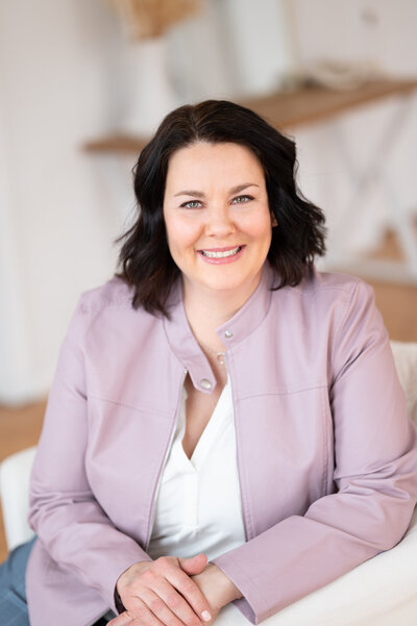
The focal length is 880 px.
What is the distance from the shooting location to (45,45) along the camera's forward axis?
11.4 ft

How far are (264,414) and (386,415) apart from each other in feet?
0.70

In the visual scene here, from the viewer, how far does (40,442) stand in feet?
5.55

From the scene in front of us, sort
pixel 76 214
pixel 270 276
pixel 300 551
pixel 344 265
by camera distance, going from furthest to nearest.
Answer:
pixel 344 265 > pixel 76 214 > pixel 270 276 > pixel 300 551

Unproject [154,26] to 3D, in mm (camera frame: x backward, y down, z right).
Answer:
(-3488, -1131, -212)

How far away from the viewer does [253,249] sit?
158 cm

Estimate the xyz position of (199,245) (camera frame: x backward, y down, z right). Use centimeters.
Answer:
(-158, -12, -2)

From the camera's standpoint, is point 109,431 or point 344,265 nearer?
point 109,431

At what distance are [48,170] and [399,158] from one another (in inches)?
100.0

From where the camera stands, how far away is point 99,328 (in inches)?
66.3

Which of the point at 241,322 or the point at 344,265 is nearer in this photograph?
the point at 241,322

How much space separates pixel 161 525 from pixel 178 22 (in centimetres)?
248

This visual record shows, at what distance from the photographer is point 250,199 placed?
5.18ft

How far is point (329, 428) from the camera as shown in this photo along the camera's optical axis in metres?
1.56

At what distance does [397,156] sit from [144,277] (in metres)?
3.90

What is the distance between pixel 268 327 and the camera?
1.63 meters

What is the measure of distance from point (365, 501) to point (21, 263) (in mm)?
2345

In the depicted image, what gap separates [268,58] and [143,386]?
3.15m

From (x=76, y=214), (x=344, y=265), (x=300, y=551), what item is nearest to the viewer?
(x=300, y=551)

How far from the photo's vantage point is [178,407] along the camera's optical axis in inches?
63.5

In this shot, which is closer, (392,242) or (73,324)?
(73,324)

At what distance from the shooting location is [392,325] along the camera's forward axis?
4023 millimetres

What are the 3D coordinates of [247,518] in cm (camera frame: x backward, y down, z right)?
(-157, 36, 7)
